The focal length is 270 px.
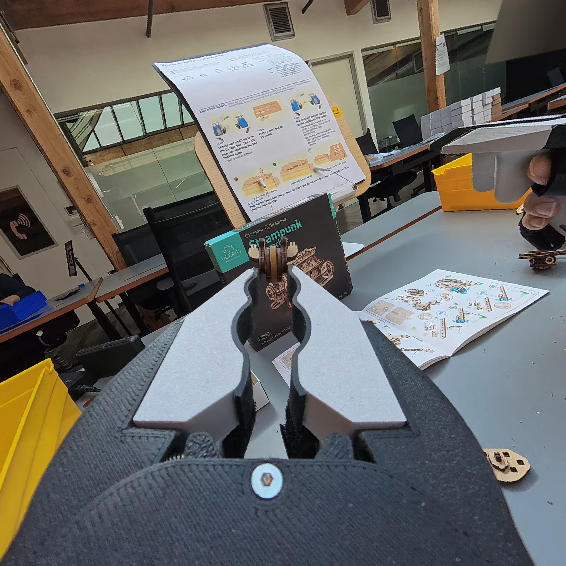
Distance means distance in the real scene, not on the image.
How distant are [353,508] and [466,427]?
0.04m

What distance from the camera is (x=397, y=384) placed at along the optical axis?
7.2 centimetres

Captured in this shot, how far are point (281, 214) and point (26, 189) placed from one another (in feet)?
15.42

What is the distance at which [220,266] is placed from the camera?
0.34 metres

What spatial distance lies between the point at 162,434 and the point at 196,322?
4.0cm

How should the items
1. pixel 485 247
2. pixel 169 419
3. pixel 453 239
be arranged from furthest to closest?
pixel 453 239
pixel 485 247
pixel 169 419

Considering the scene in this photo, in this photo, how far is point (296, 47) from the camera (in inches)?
170.17

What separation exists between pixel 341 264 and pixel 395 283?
3.79 inches

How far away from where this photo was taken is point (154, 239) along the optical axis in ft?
7.67

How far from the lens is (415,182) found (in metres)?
4.33

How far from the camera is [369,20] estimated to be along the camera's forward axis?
4892 millimetres

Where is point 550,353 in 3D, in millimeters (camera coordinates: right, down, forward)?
(237, 64, 244)

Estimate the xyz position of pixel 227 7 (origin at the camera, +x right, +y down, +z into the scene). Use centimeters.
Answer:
(-75.7, -368.8, 376.2)

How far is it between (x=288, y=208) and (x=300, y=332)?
302 millimetres

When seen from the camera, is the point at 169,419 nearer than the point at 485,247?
Yes

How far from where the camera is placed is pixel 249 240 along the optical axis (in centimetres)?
35.3

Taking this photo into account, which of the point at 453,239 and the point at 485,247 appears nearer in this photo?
the point at 485,247

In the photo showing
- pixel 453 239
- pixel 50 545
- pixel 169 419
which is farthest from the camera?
pixel 453 239

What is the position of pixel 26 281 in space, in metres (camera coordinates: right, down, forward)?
(-3.517, -0.007, 3.577)

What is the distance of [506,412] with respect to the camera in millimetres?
210

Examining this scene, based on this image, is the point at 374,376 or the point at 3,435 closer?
the point at 374,376

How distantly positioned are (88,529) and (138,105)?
467.9 centimetres

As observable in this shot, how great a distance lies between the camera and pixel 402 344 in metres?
0.29
